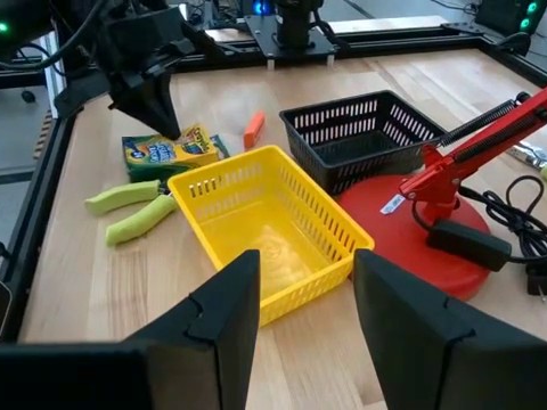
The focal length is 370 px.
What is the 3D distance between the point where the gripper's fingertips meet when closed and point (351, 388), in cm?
18.7

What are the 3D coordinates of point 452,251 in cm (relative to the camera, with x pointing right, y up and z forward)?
(14.8, -3.8, 30.4)

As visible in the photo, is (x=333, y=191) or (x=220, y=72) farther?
(x=220, y=72)

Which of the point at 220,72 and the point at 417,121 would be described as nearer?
the point at 417,121

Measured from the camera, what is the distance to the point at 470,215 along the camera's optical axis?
13.28 inches

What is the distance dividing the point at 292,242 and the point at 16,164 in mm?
1856

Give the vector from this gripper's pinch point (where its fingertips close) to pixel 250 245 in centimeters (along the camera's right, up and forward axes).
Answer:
(-3.3, -1.9, 23.5)

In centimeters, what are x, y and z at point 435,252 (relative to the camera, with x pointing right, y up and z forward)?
(13.6, -4.0, 30.9)

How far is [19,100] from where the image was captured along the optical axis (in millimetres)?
2159

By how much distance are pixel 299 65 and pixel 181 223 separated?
1.278 ft

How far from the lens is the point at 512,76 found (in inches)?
24.26

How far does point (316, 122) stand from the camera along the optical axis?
0.440 m

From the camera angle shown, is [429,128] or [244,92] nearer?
[429,128]

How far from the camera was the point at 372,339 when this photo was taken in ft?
0.296

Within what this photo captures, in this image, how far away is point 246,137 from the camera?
1.485ft

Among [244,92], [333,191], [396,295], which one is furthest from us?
[244,92]

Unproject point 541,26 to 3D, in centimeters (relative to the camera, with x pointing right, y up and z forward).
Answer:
(236.3, 156.9, 320.3)

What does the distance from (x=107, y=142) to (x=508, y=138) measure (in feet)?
1.400

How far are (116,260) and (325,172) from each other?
0.684 ft

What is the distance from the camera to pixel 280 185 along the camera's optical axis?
0.368 meters

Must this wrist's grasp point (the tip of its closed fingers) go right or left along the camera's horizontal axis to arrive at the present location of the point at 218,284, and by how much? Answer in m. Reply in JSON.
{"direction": "left", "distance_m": 0.023}

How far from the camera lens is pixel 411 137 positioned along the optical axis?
434 mm

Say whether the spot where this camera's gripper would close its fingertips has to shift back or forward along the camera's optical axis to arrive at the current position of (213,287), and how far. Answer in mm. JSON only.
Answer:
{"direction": "back", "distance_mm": 31}

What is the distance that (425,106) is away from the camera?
54.0 cm

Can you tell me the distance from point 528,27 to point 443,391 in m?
4.004

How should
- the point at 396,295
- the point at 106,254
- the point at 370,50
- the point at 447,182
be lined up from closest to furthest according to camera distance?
the point at 396,295, the point at 447,182, the point at 106,254, the point at 370,50

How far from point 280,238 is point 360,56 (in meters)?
0.453
